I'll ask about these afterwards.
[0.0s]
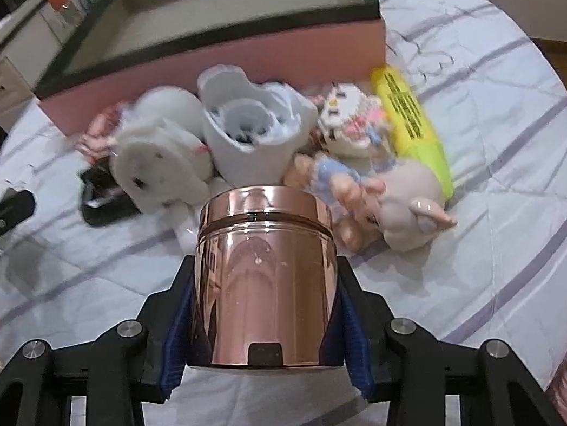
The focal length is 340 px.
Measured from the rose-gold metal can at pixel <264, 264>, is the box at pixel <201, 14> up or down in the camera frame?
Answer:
Up.
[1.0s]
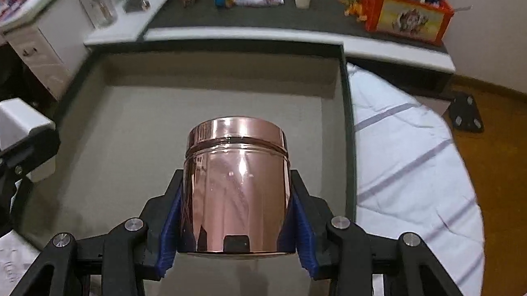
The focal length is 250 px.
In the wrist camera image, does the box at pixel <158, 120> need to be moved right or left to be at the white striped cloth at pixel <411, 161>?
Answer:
Right.
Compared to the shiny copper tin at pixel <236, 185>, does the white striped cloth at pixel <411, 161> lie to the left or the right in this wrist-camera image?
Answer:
Right.
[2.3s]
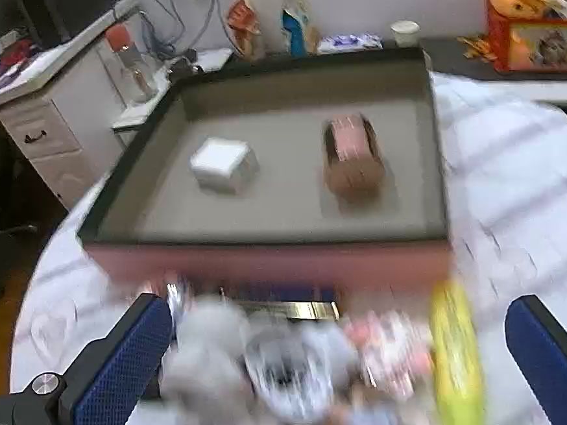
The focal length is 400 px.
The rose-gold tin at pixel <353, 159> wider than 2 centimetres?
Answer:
Yes.
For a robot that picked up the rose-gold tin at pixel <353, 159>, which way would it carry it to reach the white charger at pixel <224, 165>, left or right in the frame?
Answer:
Left.
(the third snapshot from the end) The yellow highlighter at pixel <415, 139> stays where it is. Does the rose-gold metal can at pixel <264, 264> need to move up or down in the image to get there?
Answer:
Up.
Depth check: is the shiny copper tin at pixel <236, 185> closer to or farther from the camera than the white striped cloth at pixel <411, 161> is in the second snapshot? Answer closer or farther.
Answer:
Closer.
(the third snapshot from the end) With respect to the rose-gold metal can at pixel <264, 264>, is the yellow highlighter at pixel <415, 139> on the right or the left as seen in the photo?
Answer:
Right.
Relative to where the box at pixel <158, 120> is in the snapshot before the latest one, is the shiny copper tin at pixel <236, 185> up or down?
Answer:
Down.
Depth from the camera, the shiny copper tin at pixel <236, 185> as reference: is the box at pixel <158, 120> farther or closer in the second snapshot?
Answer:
Farther.
